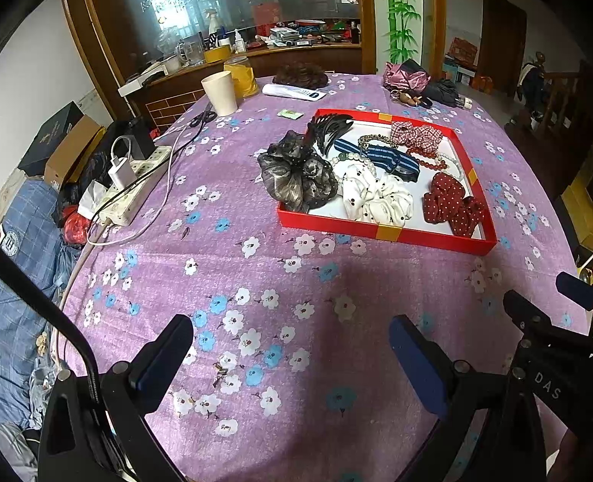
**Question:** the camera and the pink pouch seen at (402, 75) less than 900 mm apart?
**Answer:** yes

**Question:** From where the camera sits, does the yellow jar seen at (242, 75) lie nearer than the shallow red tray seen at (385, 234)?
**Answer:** no

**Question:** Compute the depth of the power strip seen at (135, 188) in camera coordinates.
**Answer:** 33.0 cm

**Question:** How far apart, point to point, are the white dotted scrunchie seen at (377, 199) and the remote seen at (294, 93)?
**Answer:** 39.9 cm

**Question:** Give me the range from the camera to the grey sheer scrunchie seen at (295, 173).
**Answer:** 25.4 cm

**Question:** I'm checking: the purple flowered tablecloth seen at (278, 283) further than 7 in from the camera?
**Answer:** yes

